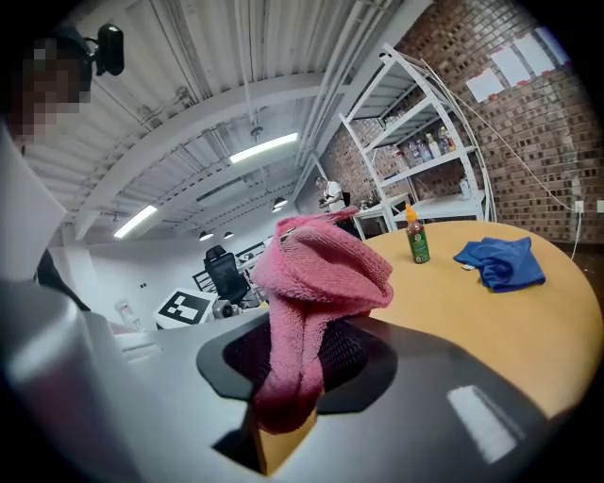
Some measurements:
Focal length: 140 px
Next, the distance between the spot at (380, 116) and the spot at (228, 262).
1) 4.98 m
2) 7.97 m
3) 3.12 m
3)
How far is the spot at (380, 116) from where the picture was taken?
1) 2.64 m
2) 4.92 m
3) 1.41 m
3)
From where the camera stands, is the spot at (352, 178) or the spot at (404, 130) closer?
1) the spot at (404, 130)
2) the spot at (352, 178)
1)
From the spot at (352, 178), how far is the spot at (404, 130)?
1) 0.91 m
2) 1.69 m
2)
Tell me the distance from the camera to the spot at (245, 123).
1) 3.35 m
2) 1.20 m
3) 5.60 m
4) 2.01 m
4)
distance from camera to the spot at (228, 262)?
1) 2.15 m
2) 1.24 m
1)
